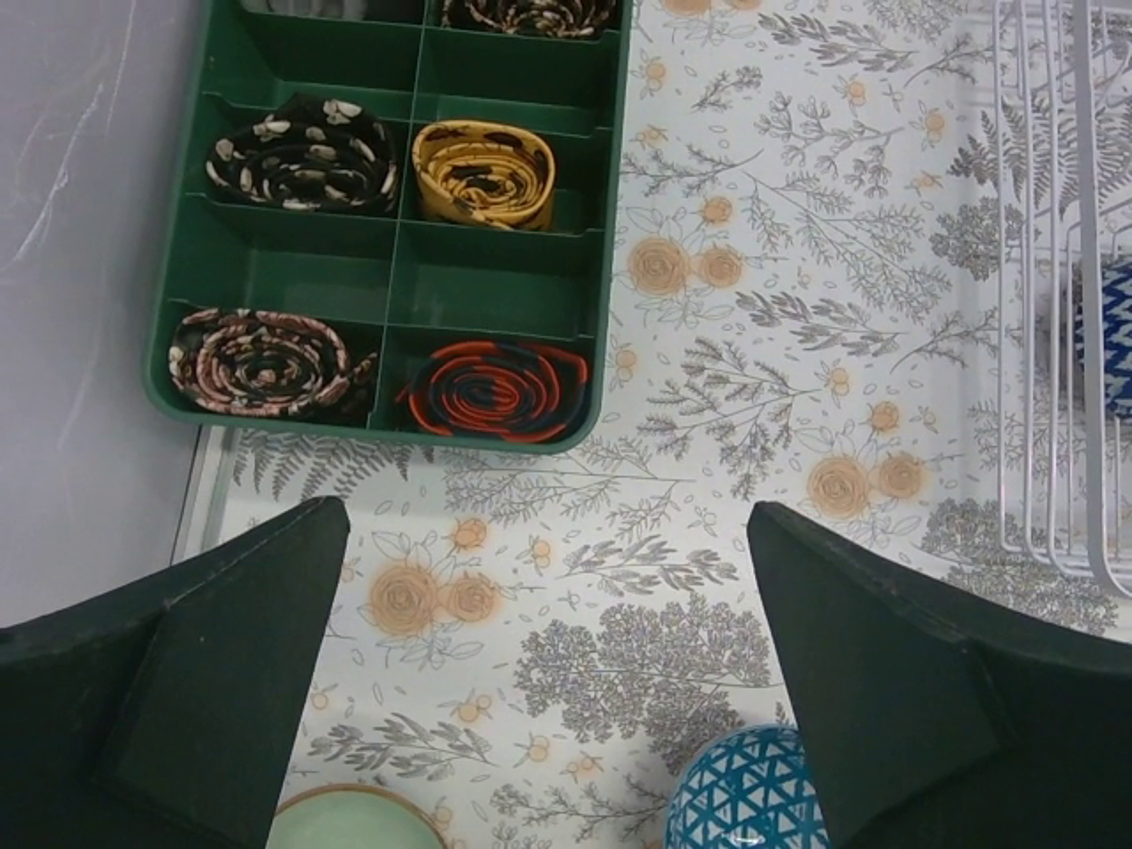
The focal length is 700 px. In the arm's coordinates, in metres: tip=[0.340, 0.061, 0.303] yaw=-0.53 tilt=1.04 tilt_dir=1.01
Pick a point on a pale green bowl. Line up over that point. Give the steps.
Pale green bowl: pixel (340, 814)
Going straight down, the gripper lands at: (527, 535)
Error right in the image ≈ -0.095 m
Error up in the image ≈ -0.144 m
Image right, in the arm's axes = (cos(yaw), sin(yaw)) = (cos(-0.53), sin(-0.53)) = (0.863, -0.506)
Image up, in the arm's axes = (-sin(yaw), cos(yaw)) = (0.506, 0.863)
Move = error right × image right + error up × image up = -0.095 × (0.863, -0.506) + (-0.144) × (0.506, 0.863) = (-0.155, -0.076) m
New position = tip + move = (0.340, 0.061) + (-0.155, -0.076) = (0.185, -0.015) m
Distance to move = √((-0.155)² + (-0.076)²) = 0.173 m
Lined up to begin with (within 0.02 m)? 0.173 ≥ 0.02, so no
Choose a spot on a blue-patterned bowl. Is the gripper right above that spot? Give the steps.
Blue-patterned bowl: pixel (745, 795)
Going straight down, the gripper lands at: (527, 535)
Error right in the image ≈ 0.117 m
Error up in the image ≈ -0.137 m
Image right, in the arm's axes = (cos(yaw), sin(yaw)) = (cos(-0.53), sin(-0.53)) = (0.863, -0.506)
Image up, in the arm's axes = (-sin(yaw), cos(yaw)) = (0.506, 0.863)
Move = error right × image right + error up × image up = 0.117 × (0.863, -0.506) + (-0.137) × (0.506, 0.863) = (0.032, -0.177) m
New position = tip + move = (0.340, 0.061) + (0.032, -0.177) = (0.372, -0.116) m
Distance to move = √(0.032² + (-0.177)²) = 0.180 m
Lined up (within 0.02 m)? 0.180 ≥ 0.02, so no
